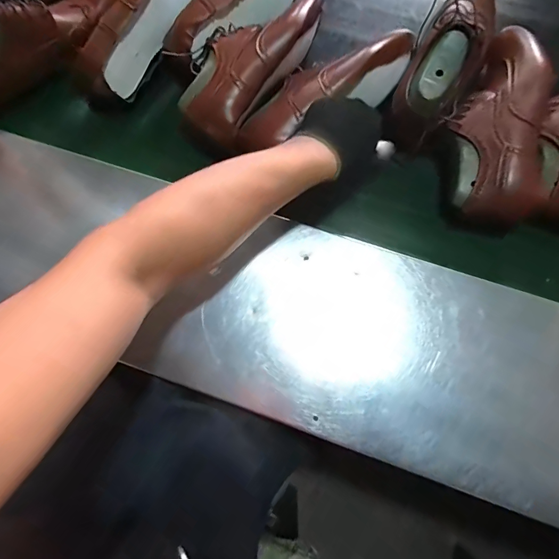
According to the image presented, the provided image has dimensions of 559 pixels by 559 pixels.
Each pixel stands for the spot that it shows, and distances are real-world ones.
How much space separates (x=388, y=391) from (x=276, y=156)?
27.3 centimetres

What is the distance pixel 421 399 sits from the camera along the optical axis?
1.340ft

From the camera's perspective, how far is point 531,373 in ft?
1.391

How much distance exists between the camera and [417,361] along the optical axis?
16.50 inches

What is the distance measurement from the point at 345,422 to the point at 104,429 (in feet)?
0.858

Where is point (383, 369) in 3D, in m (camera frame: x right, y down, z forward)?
(0.114, 0.097, 0.419)

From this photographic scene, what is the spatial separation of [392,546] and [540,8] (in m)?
1.313

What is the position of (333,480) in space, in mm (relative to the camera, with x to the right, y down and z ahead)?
(171, 642, 1248)

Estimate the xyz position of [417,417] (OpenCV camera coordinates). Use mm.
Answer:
(144, 144, 405)

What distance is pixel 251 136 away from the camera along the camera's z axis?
460mm

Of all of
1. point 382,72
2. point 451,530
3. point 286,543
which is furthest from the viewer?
point 451,530

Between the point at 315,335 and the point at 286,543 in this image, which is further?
the point at 286,543

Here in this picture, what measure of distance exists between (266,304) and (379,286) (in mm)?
135

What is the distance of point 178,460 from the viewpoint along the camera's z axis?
441mm

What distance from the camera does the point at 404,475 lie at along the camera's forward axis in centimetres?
117.8

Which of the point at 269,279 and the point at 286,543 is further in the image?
the point at 286,543

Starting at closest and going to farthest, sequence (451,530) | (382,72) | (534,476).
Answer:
(534,476) → (382,72) → (451,530)

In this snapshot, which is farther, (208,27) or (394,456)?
(208,27)

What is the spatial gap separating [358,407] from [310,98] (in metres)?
0.357

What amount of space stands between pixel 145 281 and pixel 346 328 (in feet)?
0.790

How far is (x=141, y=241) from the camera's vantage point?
274mm

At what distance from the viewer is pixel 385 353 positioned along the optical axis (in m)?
0.424

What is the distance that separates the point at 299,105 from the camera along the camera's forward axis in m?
0.436
